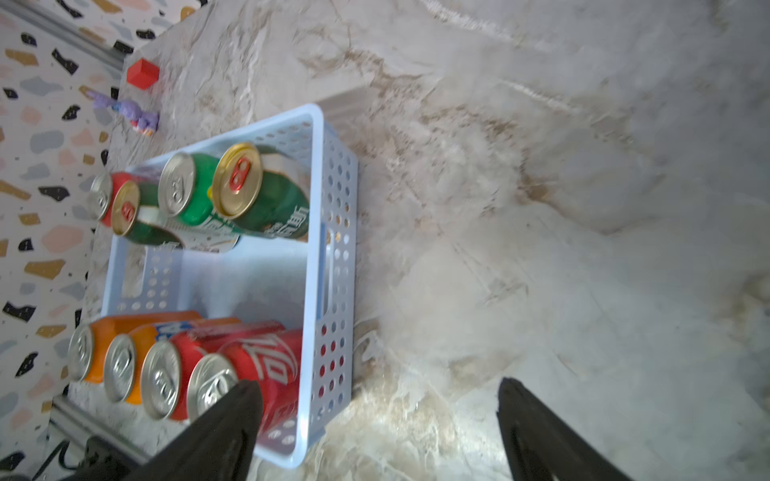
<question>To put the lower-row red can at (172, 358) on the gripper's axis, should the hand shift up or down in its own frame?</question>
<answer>Down.</answer>
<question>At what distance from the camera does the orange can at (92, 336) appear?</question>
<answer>Around 0.276m.</answer>
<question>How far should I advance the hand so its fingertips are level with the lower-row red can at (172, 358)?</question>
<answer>Around 0.085m.</answer>
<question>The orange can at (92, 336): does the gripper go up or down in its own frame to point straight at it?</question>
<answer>Down.</answer>
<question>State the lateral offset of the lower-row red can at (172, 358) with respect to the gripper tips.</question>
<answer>Left: 0.162m.</answer>
